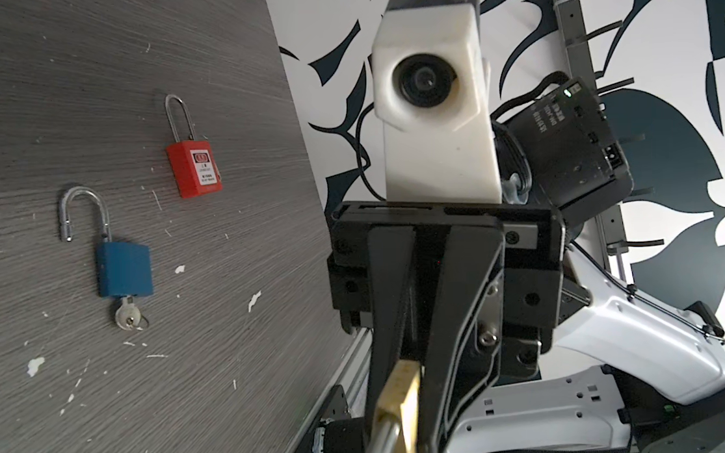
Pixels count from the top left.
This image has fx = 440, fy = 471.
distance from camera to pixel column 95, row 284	297 millimetres
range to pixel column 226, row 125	507 millimetres
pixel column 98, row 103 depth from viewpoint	337 millimetres
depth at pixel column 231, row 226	470 millimetres
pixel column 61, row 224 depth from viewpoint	283 millimetres
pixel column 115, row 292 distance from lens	298 millimetres
